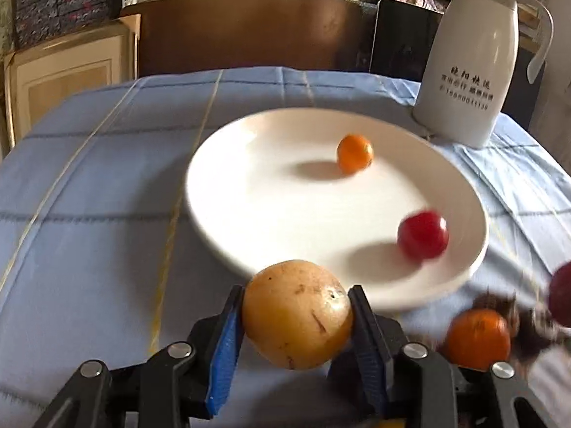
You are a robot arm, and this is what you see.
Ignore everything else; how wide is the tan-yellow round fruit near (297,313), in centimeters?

about 3.8 cm

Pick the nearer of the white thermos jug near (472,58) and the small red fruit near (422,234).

the small red fruit

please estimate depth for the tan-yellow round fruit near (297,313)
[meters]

about 0.095 m

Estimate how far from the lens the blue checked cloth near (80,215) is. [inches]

about 8.7 in

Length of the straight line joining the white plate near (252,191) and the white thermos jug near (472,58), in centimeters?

about 34.8 cm

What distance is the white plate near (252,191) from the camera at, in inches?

about 10.1 in

